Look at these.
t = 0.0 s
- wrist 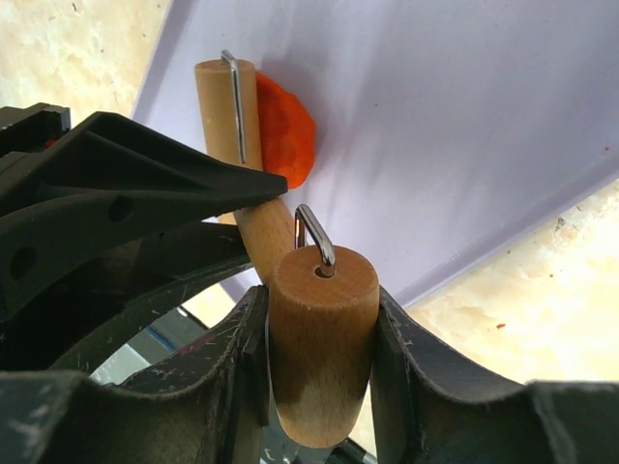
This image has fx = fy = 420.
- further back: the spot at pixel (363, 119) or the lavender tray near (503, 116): The spot at pixel (363, 119).
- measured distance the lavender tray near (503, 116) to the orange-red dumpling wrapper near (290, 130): 106mm.
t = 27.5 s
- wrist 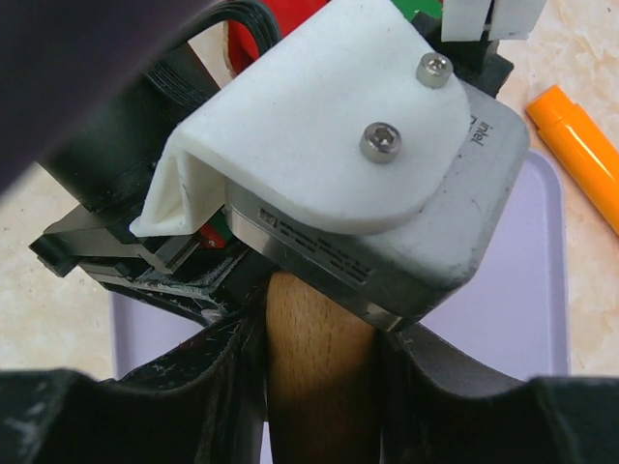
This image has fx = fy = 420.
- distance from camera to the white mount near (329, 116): 60mm.
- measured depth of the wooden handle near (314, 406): 102mm.
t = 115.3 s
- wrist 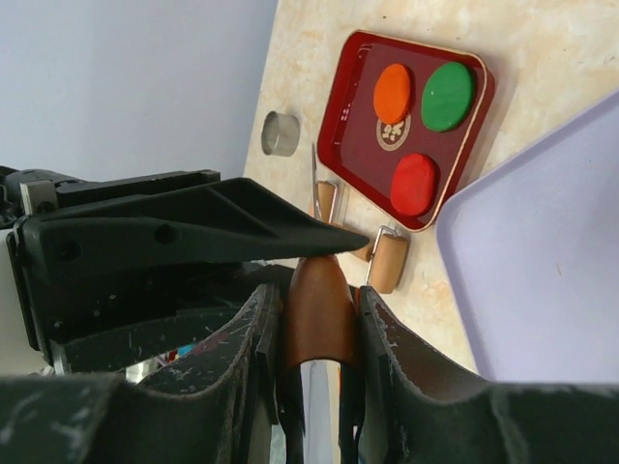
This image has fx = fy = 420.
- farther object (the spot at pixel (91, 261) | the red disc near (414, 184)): The red disc near (414, 184).
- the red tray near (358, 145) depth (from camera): 514mm.
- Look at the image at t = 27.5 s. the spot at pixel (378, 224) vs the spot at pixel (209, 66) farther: The spot at pixel (209, 66).
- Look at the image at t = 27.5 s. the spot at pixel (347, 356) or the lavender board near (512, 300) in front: The spot at pixel (347, 356).
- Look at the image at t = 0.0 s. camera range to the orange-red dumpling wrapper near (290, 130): 225mm.
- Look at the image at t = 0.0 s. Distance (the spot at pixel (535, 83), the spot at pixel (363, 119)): 83mm.
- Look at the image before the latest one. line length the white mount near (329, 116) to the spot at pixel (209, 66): 241mm.
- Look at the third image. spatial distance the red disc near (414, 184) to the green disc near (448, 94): 89mm.
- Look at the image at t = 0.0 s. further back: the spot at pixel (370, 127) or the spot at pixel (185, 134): The spot at pixel (185, 134).
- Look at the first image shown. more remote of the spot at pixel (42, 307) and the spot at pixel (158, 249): The spot at pixel (158, 249).
